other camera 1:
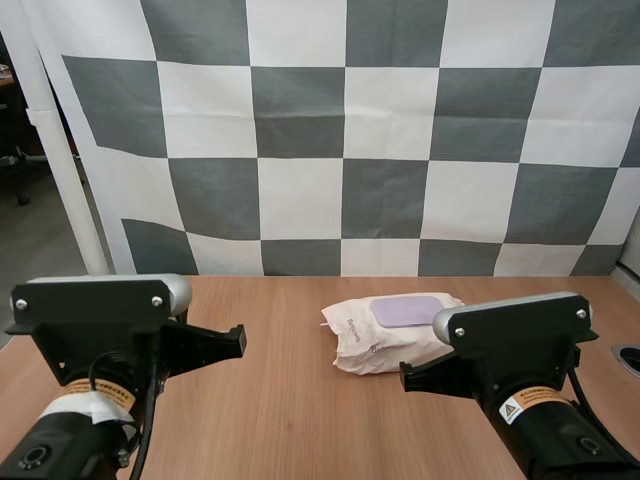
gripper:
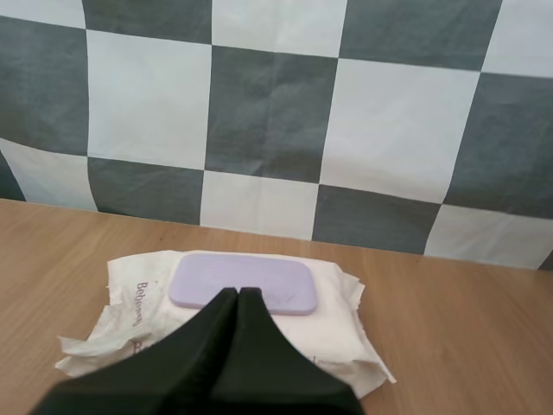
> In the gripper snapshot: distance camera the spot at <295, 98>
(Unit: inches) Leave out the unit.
16
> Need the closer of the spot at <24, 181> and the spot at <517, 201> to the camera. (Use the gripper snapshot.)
spot at <517, 201>
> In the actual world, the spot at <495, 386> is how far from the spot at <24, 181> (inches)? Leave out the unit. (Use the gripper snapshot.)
24
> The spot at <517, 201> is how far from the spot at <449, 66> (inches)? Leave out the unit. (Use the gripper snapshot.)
7
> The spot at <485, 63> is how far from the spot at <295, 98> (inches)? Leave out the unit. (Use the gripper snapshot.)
8
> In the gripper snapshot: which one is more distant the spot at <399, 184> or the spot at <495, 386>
spot at <399, 184>
